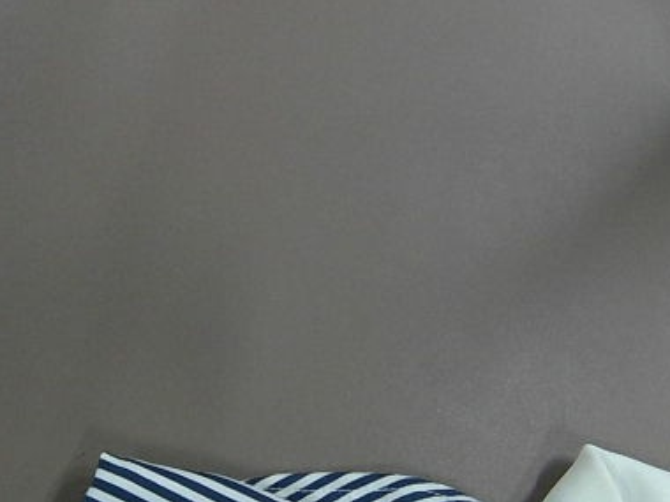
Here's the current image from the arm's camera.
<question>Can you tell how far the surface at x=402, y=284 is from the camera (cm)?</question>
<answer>The camera is separated from the surface at x=402, y=284 by 32.9 cm.</answer>
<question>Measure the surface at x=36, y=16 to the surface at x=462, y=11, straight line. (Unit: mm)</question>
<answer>The Euclidean distance from the surface at x=36, y=16 to the surface at x=462, y=11 measures 193 mm.</answer>
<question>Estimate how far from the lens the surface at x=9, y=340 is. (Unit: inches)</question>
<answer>The distance between the lens and the surface at x=9, y=340 is 10.7 in.</answer>
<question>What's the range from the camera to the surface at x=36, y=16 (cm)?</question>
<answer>The surface at x=36, y=16 is at a depth of 32.5 cm.</answer>
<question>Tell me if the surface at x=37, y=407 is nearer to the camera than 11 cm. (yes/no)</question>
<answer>no</answer>
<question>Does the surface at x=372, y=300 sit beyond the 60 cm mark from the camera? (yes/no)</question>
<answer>no</answer>
